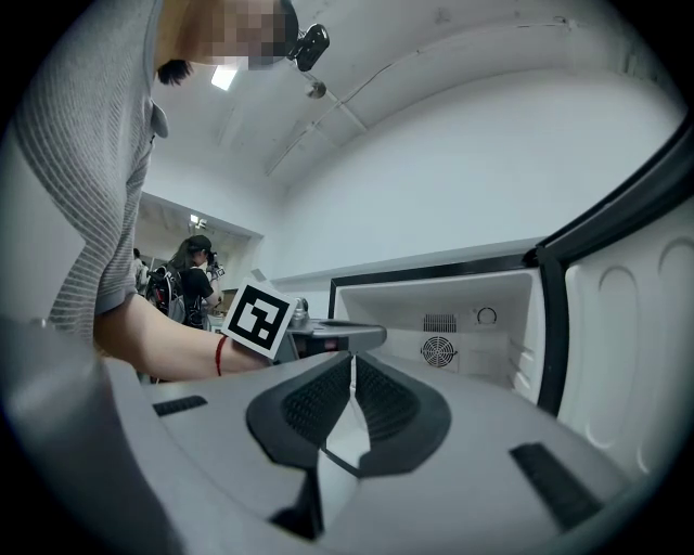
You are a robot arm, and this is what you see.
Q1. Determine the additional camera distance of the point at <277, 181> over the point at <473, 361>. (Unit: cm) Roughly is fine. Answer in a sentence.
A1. Relative to the camera, the point at <277, 181> is deeper than the point at <473, 361> by 197cm.

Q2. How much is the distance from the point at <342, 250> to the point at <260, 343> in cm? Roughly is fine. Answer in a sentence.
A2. The actual distance between the point at <342, 250> and the point at <260, 343> is close to 118cm.

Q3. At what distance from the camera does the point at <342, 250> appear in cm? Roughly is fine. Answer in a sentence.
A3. The picture puts the point at <342, 250> at a depth of 130cm.

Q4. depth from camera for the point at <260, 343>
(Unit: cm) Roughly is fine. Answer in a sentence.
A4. The camera is separated from the point at <260, 343> by 14cm.

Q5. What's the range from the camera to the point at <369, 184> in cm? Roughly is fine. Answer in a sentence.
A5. The point at <369, 184> has a depth from the camera of 127cm.

